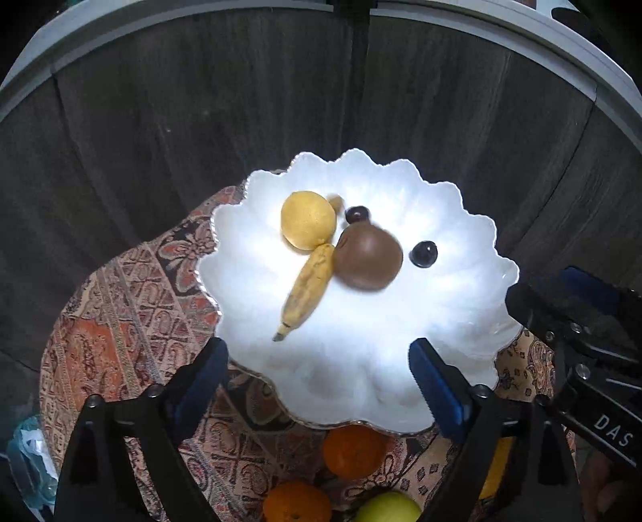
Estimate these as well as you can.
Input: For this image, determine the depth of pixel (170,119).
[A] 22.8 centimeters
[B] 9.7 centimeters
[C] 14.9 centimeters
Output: A
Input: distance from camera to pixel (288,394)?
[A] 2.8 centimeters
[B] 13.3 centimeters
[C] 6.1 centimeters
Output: B
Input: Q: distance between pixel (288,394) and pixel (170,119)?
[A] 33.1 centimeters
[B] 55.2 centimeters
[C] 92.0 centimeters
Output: A
